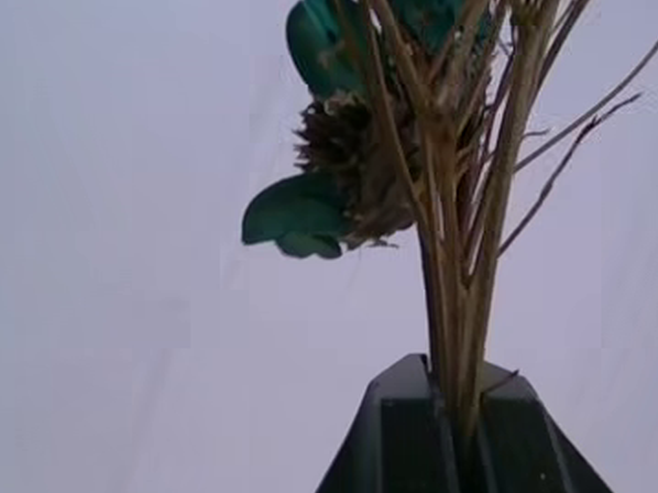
**Question:** Looking at this photo, is the stems seen at 453,275 or the point at 39,127 farther from where the picture was taken?
**Answer:** The point at 39,127.

**Question:** camera to the point at 206,321 distance pls
Give it in centimetres.
**Answer:** Around 51.4 cm.

**Question:** What's the depth to the point at 312,147, in centimetres?
**Answer:** Around 11.2 cm.

